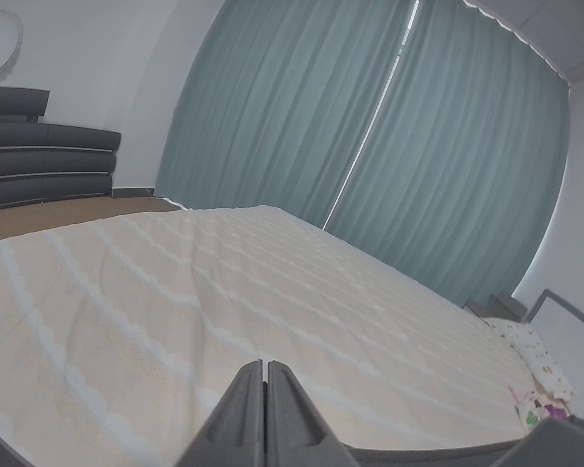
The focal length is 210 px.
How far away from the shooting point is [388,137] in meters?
1.29

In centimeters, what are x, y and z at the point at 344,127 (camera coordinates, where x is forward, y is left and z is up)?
(133.8, -36.5, 71.9)

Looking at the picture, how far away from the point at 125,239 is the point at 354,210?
1358mm

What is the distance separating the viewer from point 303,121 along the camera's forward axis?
1385 mm

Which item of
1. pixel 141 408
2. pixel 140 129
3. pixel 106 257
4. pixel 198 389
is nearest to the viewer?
pixel 141 408

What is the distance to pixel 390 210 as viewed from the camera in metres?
1.37

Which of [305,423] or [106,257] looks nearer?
[305,423]

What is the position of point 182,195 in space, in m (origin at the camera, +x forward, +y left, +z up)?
(1.733, 0.986, 0.371)

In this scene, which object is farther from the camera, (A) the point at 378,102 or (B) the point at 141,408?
(A) the point at 378,102

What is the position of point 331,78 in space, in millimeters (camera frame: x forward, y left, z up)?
(1275, -298, 1080)

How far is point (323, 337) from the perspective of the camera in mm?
281

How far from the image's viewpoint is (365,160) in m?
1.35

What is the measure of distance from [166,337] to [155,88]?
6.515 ft

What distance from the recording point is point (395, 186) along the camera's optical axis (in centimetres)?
133.9

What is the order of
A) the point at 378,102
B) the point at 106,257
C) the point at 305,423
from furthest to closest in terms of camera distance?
the point at 378,102, the point at 106,257, the point at 305,423

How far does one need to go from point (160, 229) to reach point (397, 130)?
4.884ft

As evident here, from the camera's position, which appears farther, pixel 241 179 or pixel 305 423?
pixel 241 179

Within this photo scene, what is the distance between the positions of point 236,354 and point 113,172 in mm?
1923

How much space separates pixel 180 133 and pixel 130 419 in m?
2.04

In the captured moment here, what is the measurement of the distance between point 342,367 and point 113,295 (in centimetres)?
30.2

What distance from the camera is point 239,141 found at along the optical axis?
4.964 ft

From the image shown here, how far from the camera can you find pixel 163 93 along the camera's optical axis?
1.38 m

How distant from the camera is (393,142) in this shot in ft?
4.22
